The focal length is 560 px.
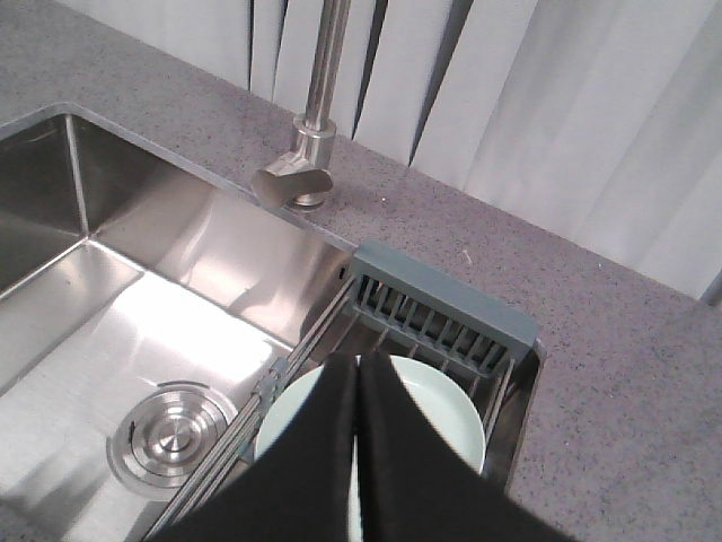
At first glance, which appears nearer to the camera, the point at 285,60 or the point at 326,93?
the point at 326,93

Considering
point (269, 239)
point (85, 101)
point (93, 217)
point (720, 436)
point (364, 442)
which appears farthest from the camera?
point (93, 217)

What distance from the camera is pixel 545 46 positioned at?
562 millimetres

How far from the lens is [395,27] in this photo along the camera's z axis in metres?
0.602

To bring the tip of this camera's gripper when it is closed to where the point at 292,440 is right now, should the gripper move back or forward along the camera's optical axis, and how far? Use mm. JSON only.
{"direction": "back", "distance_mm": 39}

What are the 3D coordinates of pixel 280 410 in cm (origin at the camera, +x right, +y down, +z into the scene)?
(-6.8, 13.4, 47.6)

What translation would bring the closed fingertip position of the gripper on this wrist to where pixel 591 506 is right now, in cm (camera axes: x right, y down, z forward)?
(17.0, 15.7, 29.5)

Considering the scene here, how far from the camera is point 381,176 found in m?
0.665

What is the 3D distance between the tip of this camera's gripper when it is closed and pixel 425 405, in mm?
383

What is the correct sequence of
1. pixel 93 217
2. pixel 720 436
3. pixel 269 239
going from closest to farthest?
pixel 720 436, pixel 269 239, pixel 93 217

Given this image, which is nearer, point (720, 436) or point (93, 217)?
point (720, 436)

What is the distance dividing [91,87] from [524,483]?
64.1 cm

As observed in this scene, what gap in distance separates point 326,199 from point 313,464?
1.797ft

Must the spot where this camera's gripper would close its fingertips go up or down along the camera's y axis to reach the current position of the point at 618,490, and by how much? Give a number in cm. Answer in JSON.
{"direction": "down", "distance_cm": 15.1}

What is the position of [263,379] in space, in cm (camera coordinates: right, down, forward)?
(-7.9, 10.3, 45.3)

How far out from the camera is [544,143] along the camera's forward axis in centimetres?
60.9

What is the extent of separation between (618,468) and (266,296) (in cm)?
40.2

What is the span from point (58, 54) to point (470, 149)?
0.540m

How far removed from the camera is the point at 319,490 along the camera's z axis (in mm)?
68

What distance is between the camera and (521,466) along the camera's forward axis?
1.406 feet

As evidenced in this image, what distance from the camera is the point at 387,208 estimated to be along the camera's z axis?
2.055ft

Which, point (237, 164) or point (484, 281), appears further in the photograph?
point (237, 164)

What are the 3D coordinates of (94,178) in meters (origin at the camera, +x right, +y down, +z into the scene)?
(-0.324, -0.091, 0.686)

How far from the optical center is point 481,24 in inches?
21.90

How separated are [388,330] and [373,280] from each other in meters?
0.060

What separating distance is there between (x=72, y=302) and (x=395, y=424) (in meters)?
0.697

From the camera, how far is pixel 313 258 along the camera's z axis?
60.0cm
